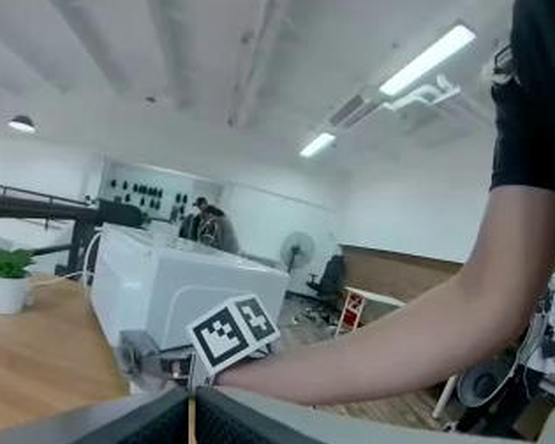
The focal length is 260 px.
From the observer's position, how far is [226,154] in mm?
5429

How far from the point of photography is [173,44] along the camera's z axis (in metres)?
3.378

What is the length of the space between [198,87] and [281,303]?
4.888 metres

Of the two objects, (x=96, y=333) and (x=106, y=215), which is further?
(x=106, y=215)

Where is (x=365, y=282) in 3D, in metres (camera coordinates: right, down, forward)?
(1.584, 1.040, 4.776)

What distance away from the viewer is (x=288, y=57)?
11.166 ft

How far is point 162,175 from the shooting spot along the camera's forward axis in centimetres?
516.2

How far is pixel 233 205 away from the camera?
215.23 inches

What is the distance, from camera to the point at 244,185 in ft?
18.064

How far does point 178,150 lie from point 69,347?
209.67 inches

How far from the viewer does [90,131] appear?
14.966 feet

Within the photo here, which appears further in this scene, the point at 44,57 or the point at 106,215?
the point at 44,57

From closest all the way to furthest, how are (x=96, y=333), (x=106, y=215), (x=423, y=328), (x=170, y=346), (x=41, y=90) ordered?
(x=423, y=328)
(x=170, y=346)
(x=96, y=333)
(x=106, y=215)
(x=41, y=90)

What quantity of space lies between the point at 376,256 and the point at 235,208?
2.814 m

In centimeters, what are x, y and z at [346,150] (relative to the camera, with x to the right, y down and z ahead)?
(137.9, -140.3, 543.7)

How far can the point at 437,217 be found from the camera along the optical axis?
3.741 m

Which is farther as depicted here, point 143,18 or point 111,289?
point 143,18

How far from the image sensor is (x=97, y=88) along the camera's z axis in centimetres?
450.9

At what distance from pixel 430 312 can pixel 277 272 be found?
1.029 ft

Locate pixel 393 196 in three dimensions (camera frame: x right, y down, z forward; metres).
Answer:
(2.008, -0.451, 4.721)

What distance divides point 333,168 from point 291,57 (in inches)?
115.73

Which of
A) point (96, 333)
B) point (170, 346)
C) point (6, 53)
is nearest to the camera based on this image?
point (170, 346)

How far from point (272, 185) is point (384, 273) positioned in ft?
8.982
